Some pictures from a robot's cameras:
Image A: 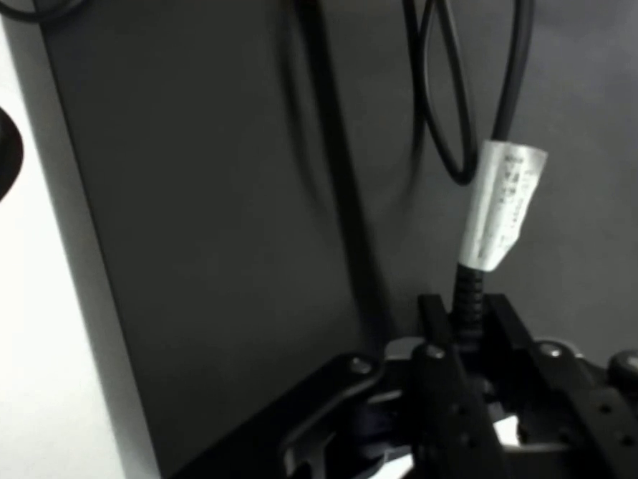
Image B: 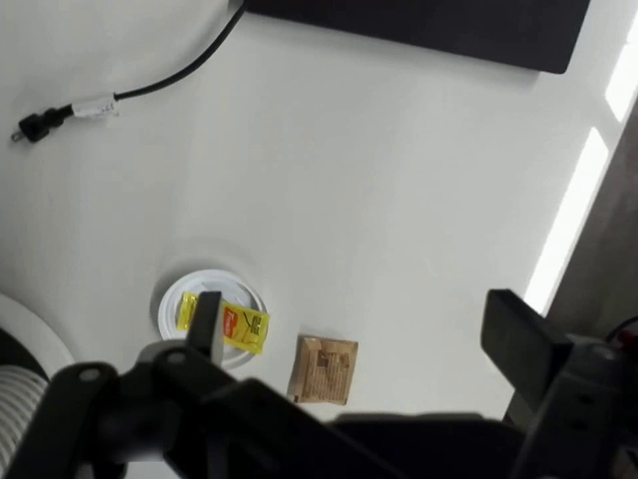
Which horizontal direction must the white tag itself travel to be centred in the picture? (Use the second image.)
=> right
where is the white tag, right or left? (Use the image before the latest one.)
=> right
